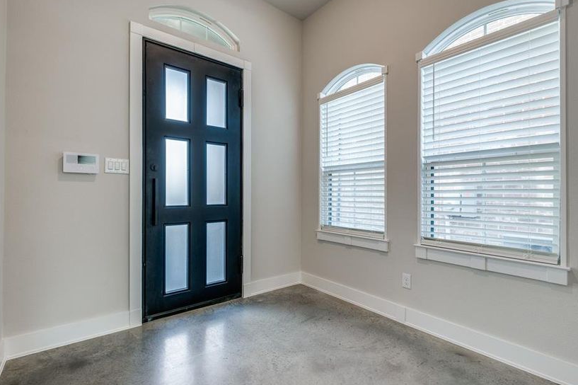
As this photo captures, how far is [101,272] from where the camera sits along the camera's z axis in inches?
92.1

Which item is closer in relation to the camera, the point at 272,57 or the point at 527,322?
the point at 527,322

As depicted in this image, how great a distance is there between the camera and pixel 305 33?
363cm

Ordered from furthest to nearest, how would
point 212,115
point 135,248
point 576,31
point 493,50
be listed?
point 212,115 → point 135,248 → point 493,50 → point 576,31

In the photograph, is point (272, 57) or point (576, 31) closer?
point (576, 31)

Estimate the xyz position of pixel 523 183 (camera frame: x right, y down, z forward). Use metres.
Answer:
(1.51, -0.06, 1.85)

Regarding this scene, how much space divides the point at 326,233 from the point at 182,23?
2549 millimetres

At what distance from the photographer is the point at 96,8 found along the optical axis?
2.32 meters

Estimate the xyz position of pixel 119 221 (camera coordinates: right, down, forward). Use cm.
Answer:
(-136, 23, 242)

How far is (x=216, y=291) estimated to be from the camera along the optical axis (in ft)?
9.61

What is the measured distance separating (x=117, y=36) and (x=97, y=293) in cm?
203

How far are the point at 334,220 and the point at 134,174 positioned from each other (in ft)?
6.56

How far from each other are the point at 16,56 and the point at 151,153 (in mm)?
1007

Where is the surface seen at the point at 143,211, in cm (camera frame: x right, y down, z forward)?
(-121, 16, 251)

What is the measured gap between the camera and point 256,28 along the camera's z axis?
10.7ft

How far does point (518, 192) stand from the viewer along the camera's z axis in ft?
6.14

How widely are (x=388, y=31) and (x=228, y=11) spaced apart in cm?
161

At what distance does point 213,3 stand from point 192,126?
1.26 m

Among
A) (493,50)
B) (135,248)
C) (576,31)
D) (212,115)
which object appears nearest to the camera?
(576,31)

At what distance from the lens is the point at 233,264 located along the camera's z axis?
3.06 m

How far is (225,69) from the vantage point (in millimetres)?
2997

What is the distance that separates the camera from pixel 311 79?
3524 millimetres

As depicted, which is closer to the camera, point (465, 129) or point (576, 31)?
point (576, 31)
